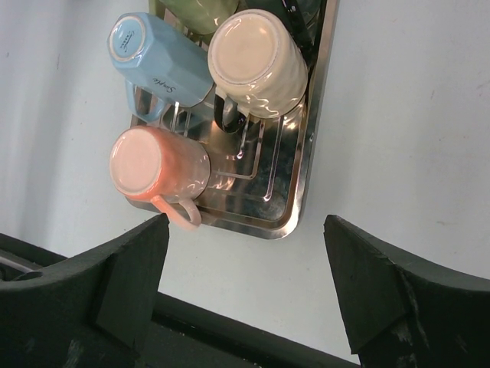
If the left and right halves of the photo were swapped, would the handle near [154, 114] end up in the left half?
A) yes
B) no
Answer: B) no
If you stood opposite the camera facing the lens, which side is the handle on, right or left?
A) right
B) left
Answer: A) right
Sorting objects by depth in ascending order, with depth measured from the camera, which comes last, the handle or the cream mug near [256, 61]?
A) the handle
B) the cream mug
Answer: A) the handle
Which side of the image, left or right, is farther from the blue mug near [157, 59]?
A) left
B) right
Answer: B) right
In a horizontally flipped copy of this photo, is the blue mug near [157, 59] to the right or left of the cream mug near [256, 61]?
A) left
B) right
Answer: B) right
